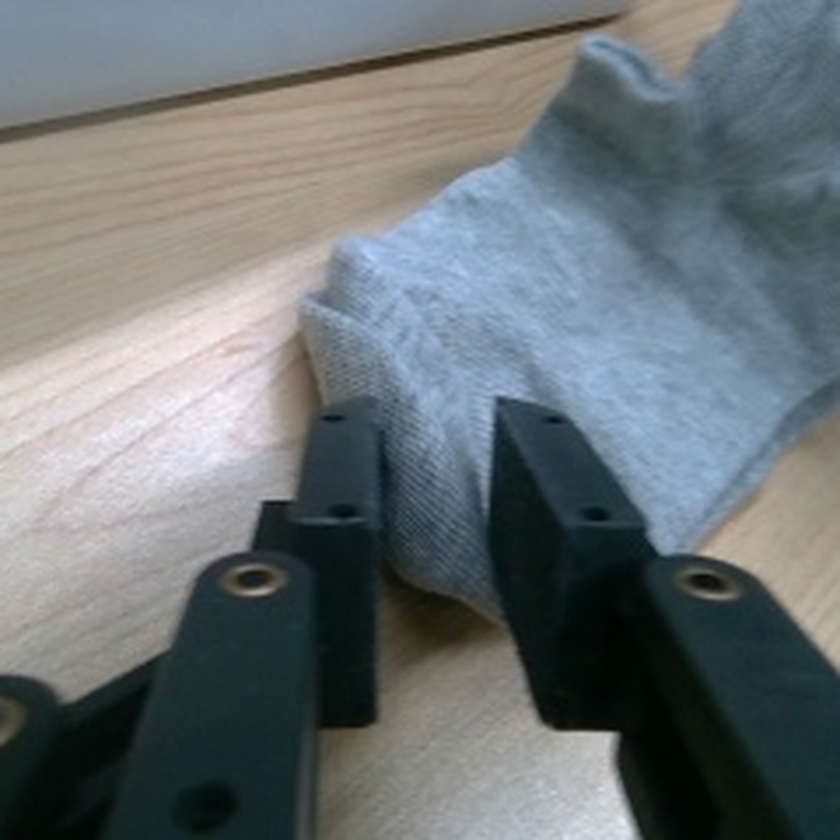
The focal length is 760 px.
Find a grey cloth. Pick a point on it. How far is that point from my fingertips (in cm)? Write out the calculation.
Where the fingertips would meet: at (425, 471), depth: about 11.4 cm
Grey cloth: at (673, 278), depth: about 15.0 cm
Ahead = object depth - fingertip depth = 15.0 - 11.4 = 3.6 cm
Right of the fingertips: about 5.2 cm
Down from the fingertips: about -3.6 cm
Distance = sqrt(ahead^2 + right^2 + down^2) = sqrt(3.6^2 + 5.2^2 + (-3.6)^2) = 7.3 cm
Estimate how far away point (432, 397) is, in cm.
10.3
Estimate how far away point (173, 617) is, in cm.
10.1
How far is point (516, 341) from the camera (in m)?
0.125
